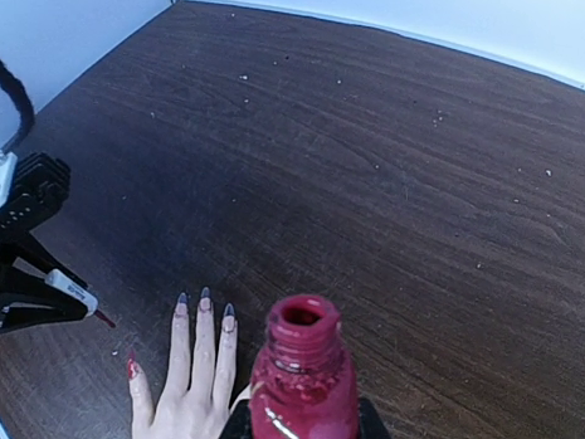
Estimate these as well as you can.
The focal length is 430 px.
Q1. Which of these two is further from the camera: the open bottle located at (301, 404), the point at (495, 198)?
A1. The point at (495, 198).

Q2. distance from camera to the point at (71, 67)?
A2. About 73.6 cm.

Q3. Quick one: how much further out is the point at (478, 43) than the point at (362, 243)?
A3. About 13.5 cm.

Q4. How far do you reckon the open bottle located at (301, 404) is from the point at (506, 3)?
A4. About 55.8 cm.

Q5. Distance of the point at (125, 277) from the lens?
A5. About 41.9 cm.

Q6. does the camera sit more than 18 cm from the point at (98, 400)
Yes or no?
A6. Yes.

